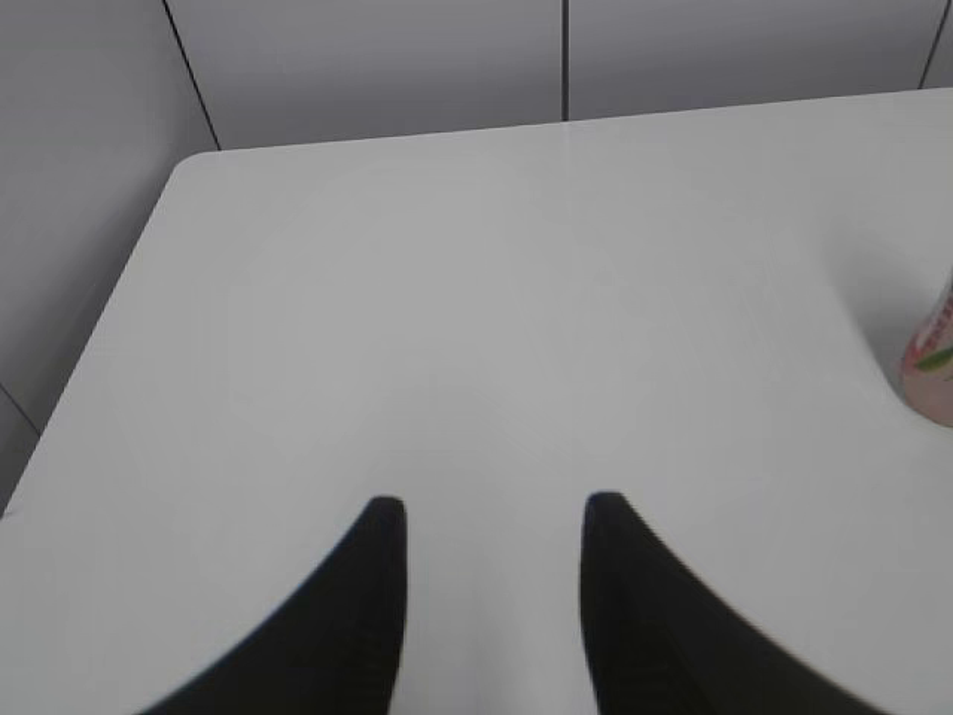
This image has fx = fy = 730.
How much does the wrist need to advance for the fingertips to be even with the bottle at pixel (931,374)?
roughly 29.8 cm

Is it a move to the right to line the TCP up with the bottle at pixel (931,374)? Answer yes or no.
yes

